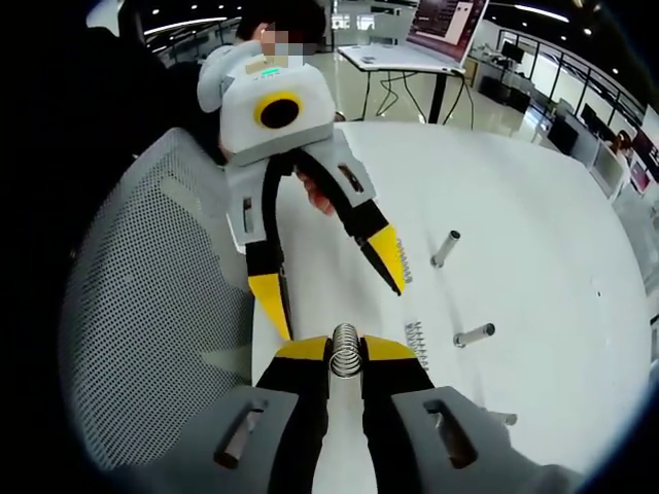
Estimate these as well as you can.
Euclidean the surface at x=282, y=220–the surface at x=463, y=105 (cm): 315.0
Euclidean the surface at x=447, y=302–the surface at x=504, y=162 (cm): 37.6
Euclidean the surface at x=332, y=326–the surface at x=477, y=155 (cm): 42.5
